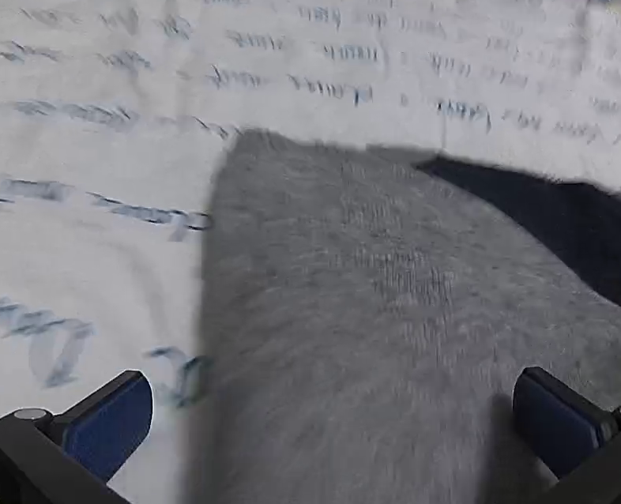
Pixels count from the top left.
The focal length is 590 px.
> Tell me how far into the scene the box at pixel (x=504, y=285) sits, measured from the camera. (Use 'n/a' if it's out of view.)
n/a
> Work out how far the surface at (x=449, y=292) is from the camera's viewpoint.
~6.6 in
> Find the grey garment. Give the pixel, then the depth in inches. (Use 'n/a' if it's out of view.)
(x=365, y=344), 5.7 in
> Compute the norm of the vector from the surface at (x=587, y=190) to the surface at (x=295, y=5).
~11.0 in
